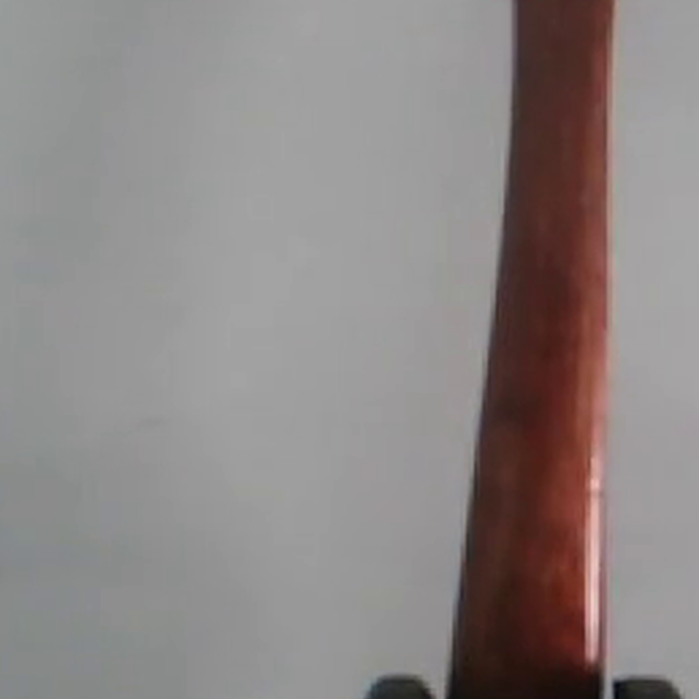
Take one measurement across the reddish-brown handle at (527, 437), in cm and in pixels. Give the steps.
Actual span ≈ 1.0 cm
Edges: (481, 435), (602, 441)
Apparent span = √((602 - 481)² + (441 - 435)²) = 121 px
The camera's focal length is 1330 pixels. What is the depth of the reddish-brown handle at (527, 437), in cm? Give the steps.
Distance = focal length · actual span / apparent span = 1330 · 1.0 / 121 = 11.0 cm
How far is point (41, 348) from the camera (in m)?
0.137
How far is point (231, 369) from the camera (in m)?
0.139
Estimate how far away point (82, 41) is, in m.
0.132
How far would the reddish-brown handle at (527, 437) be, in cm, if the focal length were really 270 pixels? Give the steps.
Distance = focal length · actual span / apparent span = 270 · 1.0 / 121 = 2.2 cm
